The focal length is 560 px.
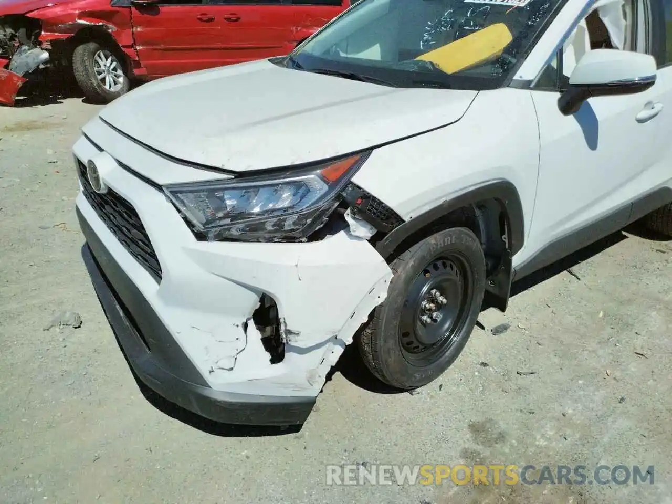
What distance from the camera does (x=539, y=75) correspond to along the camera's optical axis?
238 cm

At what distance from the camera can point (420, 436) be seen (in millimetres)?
2389

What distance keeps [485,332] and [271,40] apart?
5788 mm

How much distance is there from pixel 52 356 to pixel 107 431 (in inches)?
24.9

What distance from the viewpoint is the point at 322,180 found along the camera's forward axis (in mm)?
1887

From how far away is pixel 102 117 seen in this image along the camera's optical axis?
2533 millimetres

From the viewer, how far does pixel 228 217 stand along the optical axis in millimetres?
1844

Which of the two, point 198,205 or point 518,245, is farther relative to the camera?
point 518,245

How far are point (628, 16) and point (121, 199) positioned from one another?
2.70 metres

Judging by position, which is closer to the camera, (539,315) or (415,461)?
(415,461)

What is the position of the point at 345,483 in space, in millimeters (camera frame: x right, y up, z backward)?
(38, -896, -2178)

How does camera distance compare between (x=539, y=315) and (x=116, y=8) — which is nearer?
(x=539, y=315)

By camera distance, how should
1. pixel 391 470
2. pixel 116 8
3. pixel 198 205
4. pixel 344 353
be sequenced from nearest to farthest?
pixel 198 205, pixel 391 470, pixel 344 353, pixel 116 8

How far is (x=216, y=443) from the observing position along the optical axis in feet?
7.62

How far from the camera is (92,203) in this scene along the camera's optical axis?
255cm

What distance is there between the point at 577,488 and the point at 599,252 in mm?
2105

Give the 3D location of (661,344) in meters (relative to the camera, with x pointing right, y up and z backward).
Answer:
(1.71, -0.49, -2.97)

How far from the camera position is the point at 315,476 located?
7.21ft

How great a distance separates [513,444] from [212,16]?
6571 mm

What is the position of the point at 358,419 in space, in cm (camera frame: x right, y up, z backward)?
(10, -73, -246)

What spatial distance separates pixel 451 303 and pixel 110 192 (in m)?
1.53

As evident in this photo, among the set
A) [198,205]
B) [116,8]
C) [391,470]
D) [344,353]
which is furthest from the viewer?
[116,8]

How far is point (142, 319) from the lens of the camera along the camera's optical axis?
2.03 metres
